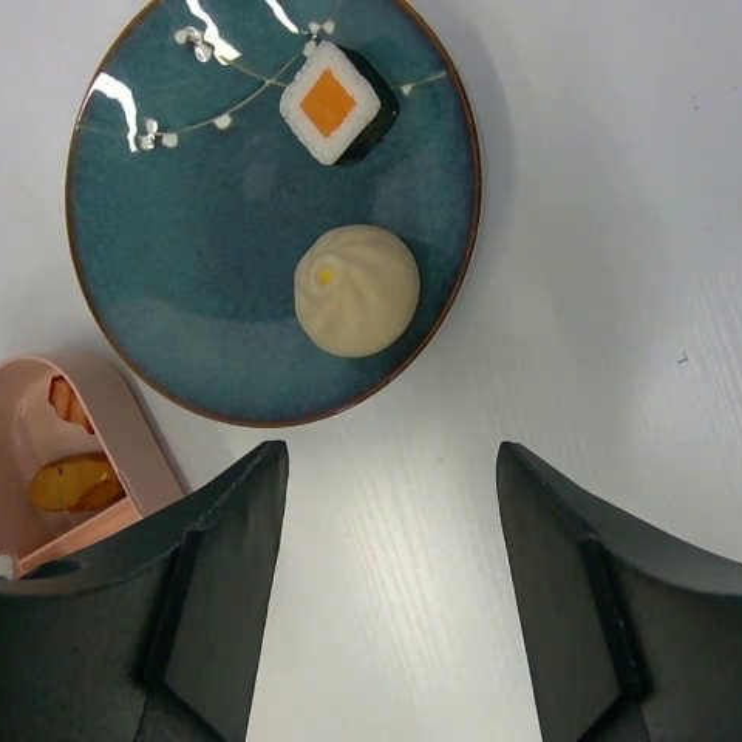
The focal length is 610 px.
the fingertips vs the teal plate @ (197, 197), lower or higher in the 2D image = Lower.
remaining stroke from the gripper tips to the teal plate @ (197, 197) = 0.191 metres.
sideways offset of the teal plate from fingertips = 0.101 metres to the left.
